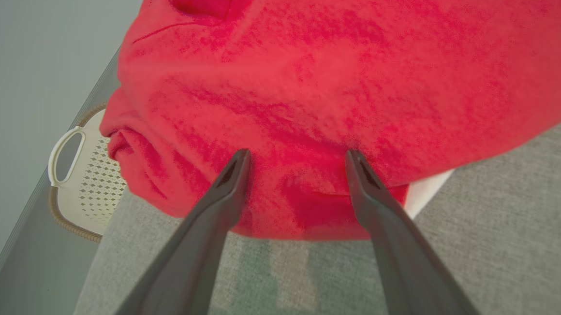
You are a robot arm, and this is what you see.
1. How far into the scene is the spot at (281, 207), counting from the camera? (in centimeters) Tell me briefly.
Roughly 10.5 centimeters from the viewpoint.
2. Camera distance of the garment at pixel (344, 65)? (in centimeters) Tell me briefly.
Around 10.4 centimeters.
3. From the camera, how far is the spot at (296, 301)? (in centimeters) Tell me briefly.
I'd estimate 10.8 centimeters.
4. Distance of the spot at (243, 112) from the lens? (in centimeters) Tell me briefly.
Approximately 11.4 centimeters.
